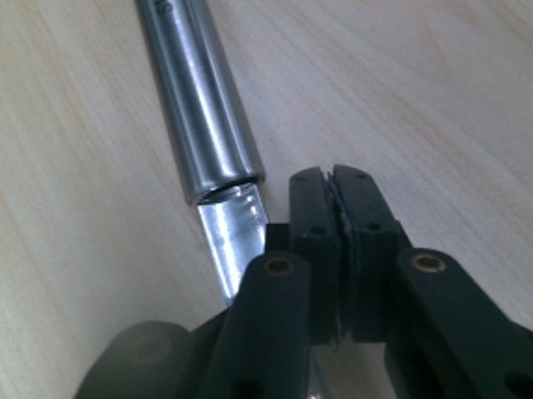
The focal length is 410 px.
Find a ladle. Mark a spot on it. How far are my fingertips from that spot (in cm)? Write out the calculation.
Where the fingertips would meet: pixel (323, 207), depth ≈ 11.2 cm
Ladle: pixel (189, 84), depth ≈ 11.2 cm
Forward = object depth − fingertip depth = 11.2 − 11.2 = 0.0 cm
Right of the fingertips ≈ -3.7 cm
Down from the fingertips ≈ -3.4 cm
Distance = √(forward² + right² + down²) = √(0.0² + (-3.7)² + (-3.4)²) = 5.0 cm
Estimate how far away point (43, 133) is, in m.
0.13
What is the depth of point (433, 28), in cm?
12.8
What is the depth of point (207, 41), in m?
0.12
